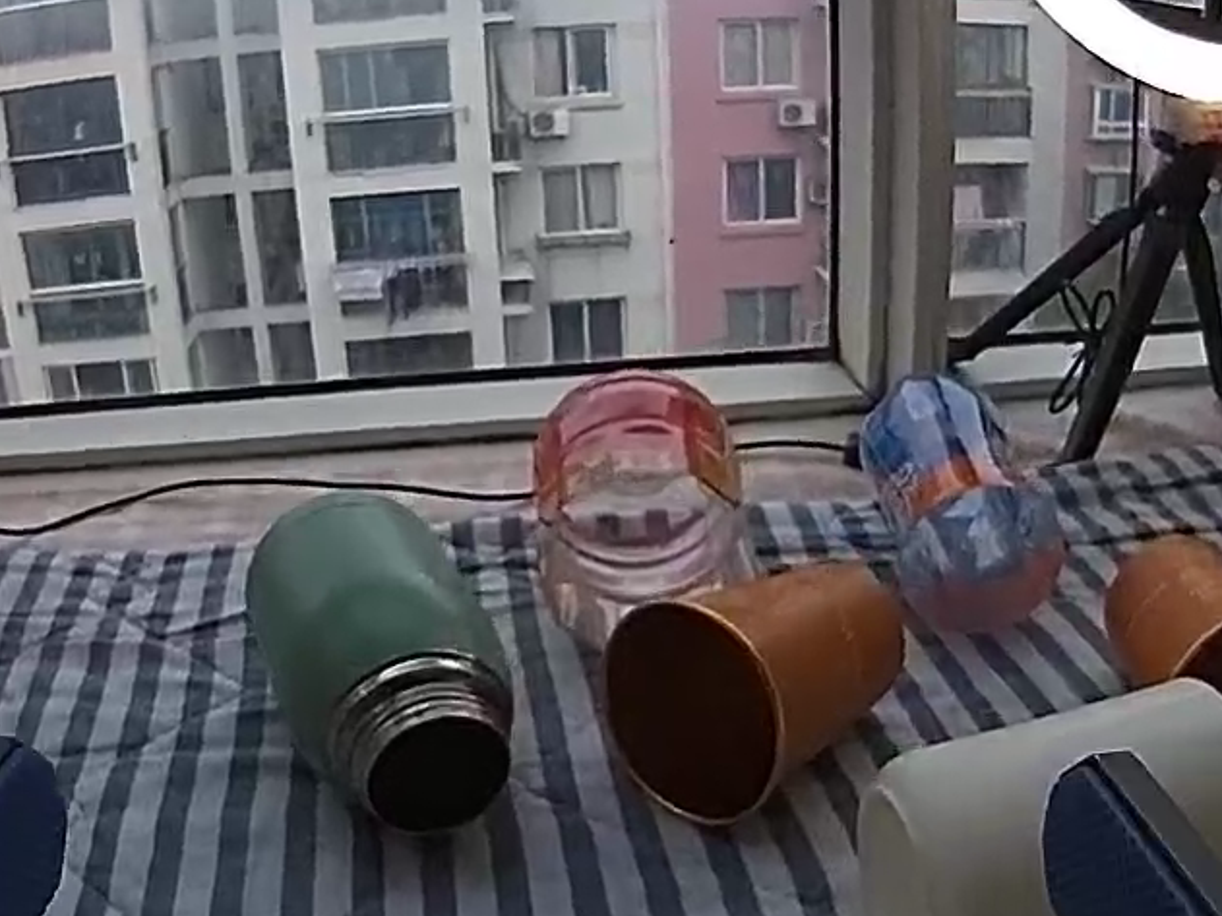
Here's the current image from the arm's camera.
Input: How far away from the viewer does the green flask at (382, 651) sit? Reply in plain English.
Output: Around 0.356 m.
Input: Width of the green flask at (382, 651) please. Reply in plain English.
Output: 0.072 m wide.
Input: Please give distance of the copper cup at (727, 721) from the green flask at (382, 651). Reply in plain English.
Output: Roughly 0.115 m in a straight line.
